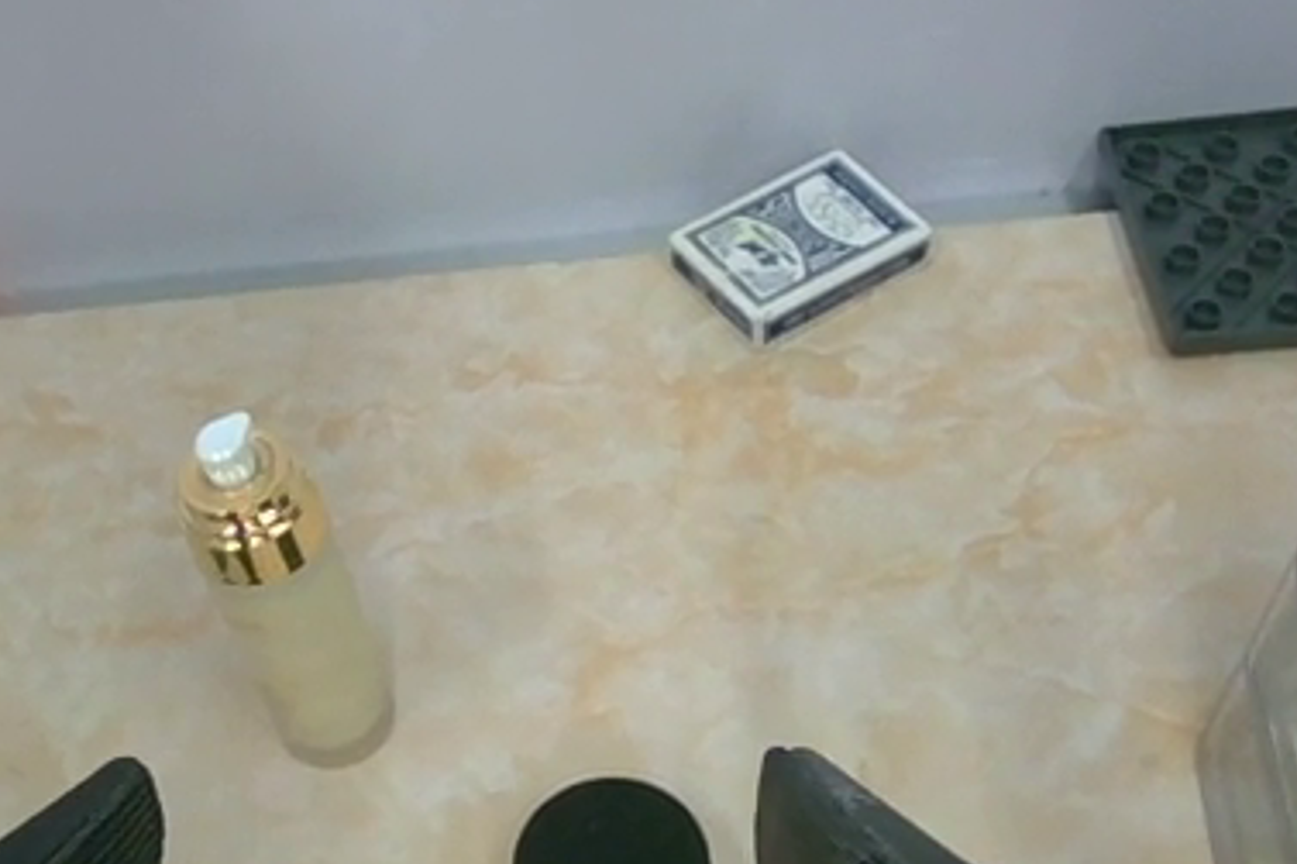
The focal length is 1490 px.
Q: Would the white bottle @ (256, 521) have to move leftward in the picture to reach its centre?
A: no
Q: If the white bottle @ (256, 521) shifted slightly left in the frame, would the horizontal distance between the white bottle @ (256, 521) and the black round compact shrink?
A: no
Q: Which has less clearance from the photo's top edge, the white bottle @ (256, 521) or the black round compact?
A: the white bottle
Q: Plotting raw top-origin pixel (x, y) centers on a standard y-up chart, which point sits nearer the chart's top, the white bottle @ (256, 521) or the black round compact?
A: the black round compact
